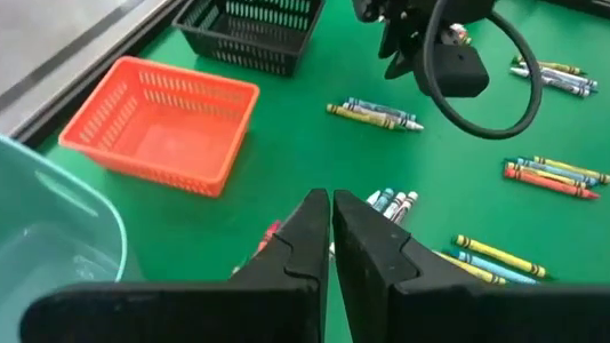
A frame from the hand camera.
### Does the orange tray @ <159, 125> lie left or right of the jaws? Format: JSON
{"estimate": "left"}

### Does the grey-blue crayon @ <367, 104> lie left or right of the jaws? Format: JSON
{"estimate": "right"}

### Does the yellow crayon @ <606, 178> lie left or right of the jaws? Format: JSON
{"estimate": "right"}

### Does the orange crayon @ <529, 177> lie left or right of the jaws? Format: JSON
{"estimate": "right"}

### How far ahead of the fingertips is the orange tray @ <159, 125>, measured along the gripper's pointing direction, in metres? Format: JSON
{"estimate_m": 0.29}

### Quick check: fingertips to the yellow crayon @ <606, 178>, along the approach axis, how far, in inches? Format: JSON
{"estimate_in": 10}

